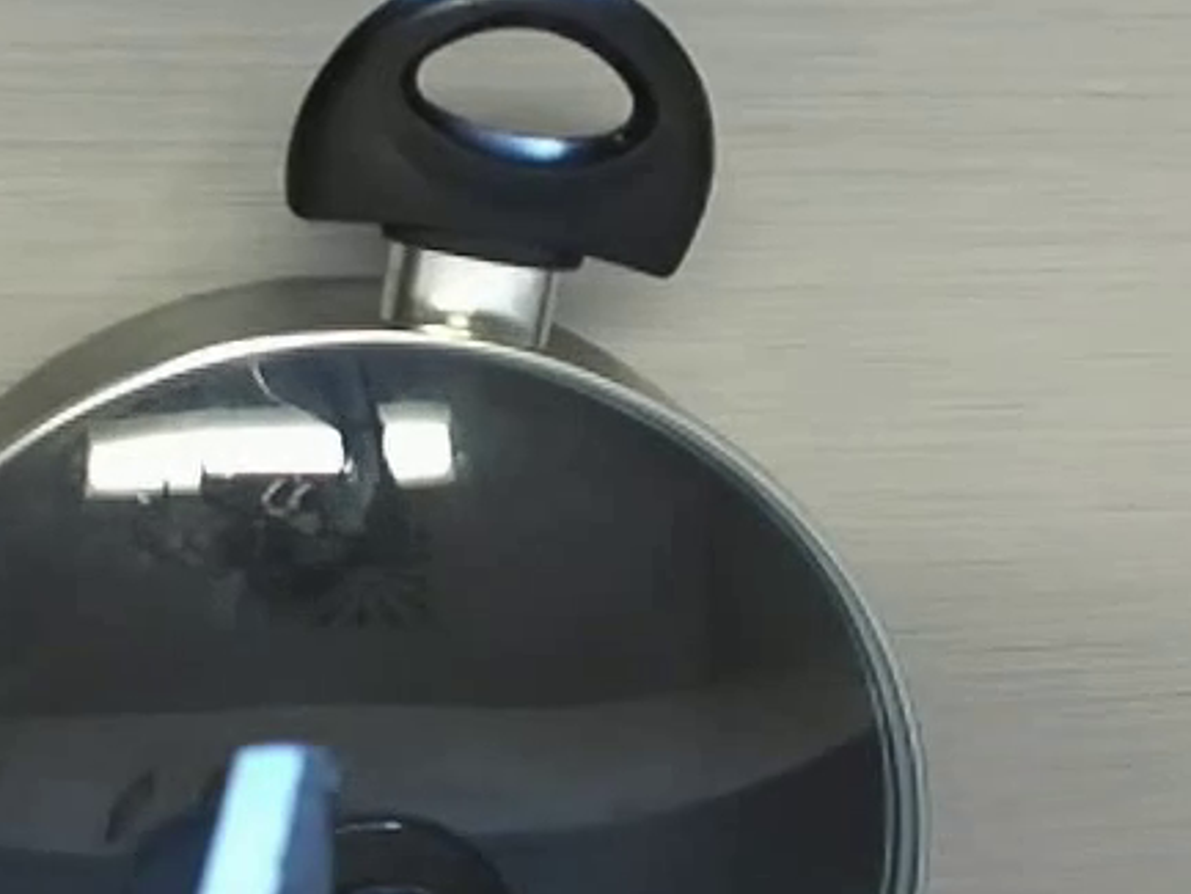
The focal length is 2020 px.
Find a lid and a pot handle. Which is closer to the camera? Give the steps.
Lid: pixel (383, 675), depth: about 44.1 cm
Pot handle: pixel (375, 166), depth: about 39.3 cm
Compare the depths: 39.3 < 44.1
Answer: pot handle
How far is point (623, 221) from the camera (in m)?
0.401
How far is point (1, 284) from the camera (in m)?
0.504
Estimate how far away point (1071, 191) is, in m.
0.534
